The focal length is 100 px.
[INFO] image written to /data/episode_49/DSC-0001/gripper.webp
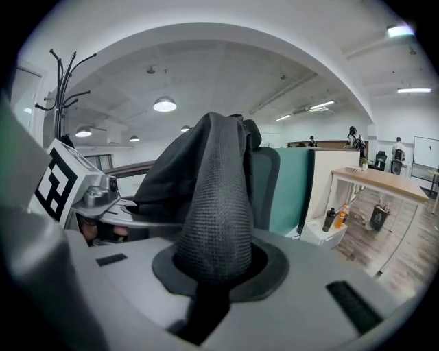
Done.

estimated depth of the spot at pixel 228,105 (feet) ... 13.9
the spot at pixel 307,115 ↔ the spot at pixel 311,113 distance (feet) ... 0.7
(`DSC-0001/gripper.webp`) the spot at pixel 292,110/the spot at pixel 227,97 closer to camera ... spot at pixel 227,97
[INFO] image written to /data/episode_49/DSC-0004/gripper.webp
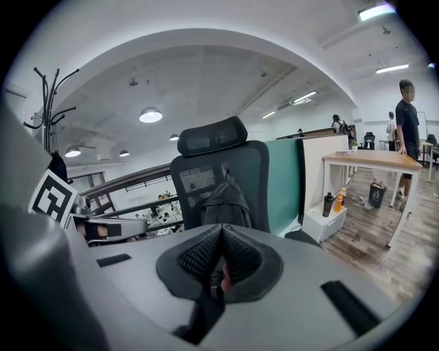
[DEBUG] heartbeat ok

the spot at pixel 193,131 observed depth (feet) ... 1.7
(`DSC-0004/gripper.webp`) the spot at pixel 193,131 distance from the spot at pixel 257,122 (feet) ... 21.5
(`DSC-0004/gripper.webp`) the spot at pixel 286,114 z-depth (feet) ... 16.0
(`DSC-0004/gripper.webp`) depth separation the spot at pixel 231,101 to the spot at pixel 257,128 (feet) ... 6.0
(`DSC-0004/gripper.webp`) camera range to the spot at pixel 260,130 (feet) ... 19.6
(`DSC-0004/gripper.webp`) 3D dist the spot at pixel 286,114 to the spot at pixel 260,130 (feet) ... 6.0
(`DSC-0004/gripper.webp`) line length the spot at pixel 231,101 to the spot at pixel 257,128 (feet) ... 8.4
